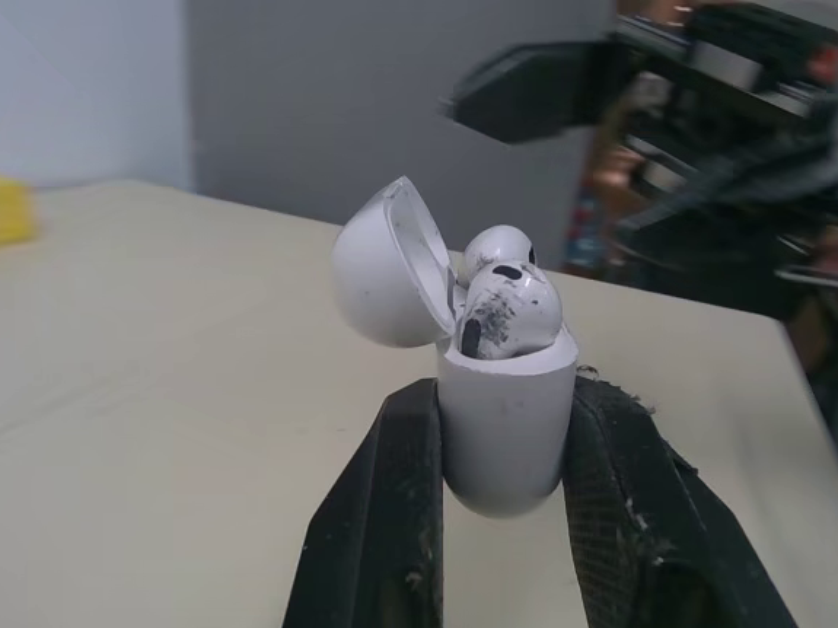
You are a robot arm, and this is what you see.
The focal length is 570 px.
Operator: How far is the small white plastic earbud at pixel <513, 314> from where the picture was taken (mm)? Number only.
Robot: 76
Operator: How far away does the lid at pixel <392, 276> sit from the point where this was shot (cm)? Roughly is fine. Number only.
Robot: 7
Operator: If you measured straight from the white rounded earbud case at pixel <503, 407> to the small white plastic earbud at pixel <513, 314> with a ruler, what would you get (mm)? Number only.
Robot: 12
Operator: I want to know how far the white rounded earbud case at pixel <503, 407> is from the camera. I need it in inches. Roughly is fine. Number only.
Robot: 3
